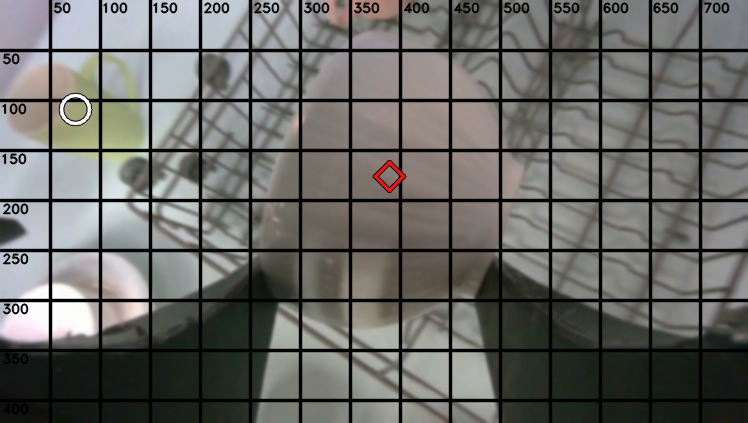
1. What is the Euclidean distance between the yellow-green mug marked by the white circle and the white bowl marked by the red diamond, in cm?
41.0 cm
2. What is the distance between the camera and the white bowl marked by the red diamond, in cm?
10.5 cm
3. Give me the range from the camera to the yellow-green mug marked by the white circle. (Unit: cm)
36.9 cm
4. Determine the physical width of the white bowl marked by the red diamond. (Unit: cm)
7.3 cm
